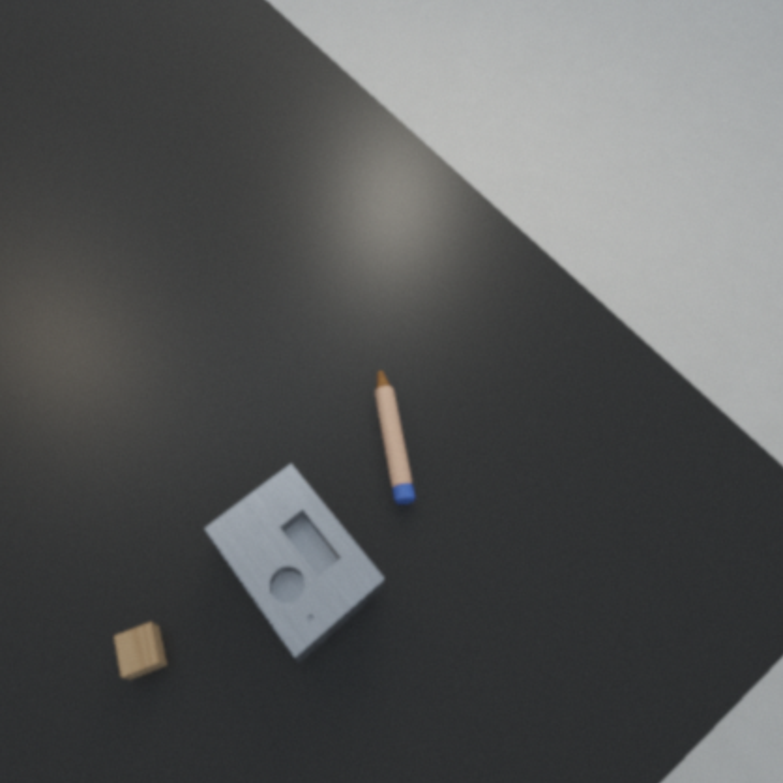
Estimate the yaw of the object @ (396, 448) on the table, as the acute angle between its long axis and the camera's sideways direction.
80°
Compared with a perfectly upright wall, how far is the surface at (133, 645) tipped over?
90°
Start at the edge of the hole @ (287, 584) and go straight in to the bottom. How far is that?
0.019 meters
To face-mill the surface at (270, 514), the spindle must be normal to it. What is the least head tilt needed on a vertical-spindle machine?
0°
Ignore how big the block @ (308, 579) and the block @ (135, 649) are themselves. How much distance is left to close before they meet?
0.076 meters
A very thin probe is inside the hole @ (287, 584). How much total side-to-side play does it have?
0.029 meters
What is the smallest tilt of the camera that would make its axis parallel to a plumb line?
28°
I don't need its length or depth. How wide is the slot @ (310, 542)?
0.025 meters
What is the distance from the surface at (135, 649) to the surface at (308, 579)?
0.151 meters
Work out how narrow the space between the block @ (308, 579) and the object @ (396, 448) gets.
0.061 meters
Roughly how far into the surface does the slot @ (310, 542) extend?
0.021 meters
